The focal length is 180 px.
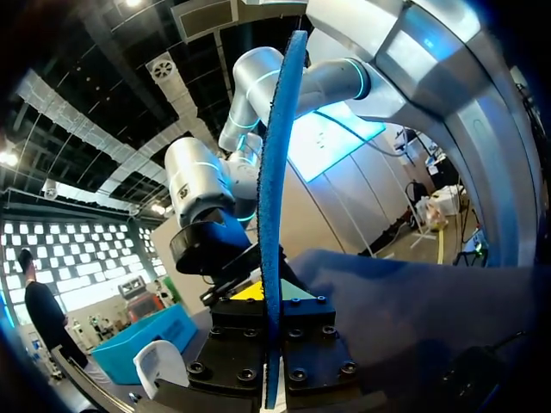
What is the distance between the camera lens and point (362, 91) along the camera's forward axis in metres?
0.356

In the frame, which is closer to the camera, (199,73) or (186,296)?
(186,296)

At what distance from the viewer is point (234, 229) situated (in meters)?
0.232

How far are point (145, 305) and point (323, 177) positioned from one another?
12.448ft

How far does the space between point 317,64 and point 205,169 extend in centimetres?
36.0

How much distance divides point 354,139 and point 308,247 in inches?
51.83

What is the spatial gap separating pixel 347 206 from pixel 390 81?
201.4 cm

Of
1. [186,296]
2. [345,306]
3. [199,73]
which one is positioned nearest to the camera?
[345,306]

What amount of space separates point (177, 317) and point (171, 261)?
2.167 meters

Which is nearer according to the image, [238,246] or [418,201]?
[238,246]

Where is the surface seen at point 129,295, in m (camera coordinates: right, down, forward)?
(-2.780, 1.631, 2.384)

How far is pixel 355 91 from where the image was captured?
0.352 m

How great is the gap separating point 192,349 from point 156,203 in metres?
7.314

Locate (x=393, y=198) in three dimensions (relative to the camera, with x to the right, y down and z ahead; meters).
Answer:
(1.677, -0.176, 2.174)

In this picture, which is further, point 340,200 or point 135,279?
point 135,279

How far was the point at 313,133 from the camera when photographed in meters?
1.753

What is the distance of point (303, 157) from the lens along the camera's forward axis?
187.0cm

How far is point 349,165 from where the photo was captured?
7.217ft

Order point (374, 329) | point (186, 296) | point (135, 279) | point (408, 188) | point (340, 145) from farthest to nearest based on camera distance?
1. point (135, 279)
2. point (186, 296)
3. point (408, 188)
4. point (340, 145)
5. point (374, 329)

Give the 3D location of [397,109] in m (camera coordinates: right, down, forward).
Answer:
(0.303, -0.249, 0.319)

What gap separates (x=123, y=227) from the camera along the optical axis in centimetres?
519.3

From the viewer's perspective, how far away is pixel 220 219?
0.728 ft

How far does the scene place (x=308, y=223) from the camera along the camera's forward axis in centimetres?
213.4
